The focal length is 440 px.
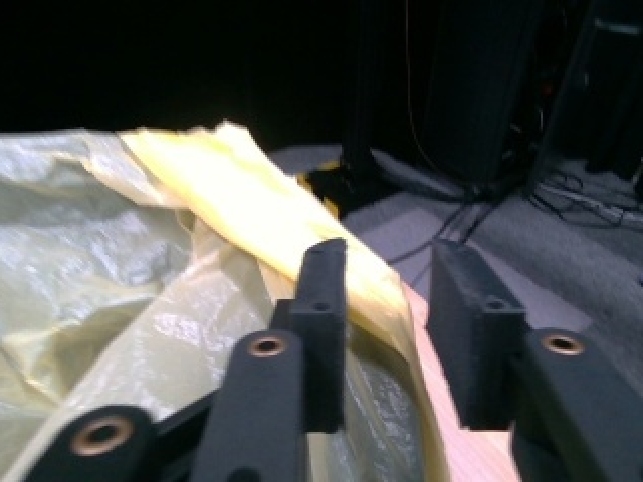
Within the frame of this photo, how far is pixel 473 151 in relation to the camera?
5.107 ft

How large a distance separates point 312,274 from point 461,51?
147.7 cm

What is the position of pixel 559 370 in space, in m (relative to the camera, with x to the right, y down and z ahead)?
(0.034, 0.019, 0.060)

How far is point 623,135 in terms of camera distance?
177.2cm

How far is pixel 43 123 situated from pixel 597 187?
199.6 centimetres

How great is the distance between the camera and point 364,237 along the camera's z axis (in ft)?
5.120

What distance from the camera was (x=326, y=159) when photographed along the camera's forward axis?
185.4 cm

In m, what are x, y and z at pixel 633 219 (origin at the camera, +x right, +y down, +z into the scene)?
(1.221, -0.082, 1.622)

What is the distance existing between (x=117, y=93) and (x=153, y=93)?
9.7 cm

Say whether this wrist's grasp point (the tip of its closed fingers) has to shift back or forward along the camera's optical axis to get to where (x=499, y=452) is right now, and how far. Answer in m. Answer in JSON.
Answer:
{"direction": "forward", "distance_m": 0.237}

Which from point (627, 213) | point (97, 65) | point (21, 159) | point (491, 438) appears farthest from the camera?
point (627, 213)

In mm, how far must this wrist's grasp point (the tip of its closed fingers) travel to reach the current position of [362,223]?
1517

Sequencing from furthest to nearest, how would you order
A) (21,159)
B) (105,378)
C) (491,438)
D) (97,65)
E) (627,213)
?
(627,213) → (97,65) → (491,438) → (21,159) → (105,378)

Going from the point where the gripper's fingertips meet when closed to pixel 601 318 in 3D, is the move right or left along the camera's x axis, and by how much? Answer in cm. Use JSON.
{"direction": "right", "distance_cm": 83.8}

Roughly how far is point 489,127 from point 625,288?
0.696 m

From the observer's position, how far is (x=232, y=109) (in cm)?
147.3

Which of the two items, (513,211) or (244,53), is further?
(513,211)

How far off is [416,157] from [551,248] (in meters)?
0.597

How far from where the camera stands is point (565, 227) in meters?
1.591

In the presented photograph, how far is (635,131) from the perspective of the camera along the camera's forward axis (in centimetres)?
172.5

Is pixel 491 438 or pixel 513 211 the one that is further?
pixel 513 211

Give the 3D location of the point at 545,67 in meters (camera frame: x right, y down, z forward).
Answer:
(0.748, -0.580, 1.405)

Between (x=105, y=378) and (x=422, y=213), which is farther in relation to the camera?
(x=422, y=213)

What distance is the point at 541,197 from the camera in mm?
1735

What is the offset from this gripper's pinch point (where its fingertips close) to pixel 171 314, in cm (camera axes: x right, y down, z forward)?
(-6.0, 1.5, 1.9)

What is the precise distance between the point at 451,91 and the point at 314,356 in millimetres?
1531

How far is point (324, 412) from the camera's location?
0.076 meters
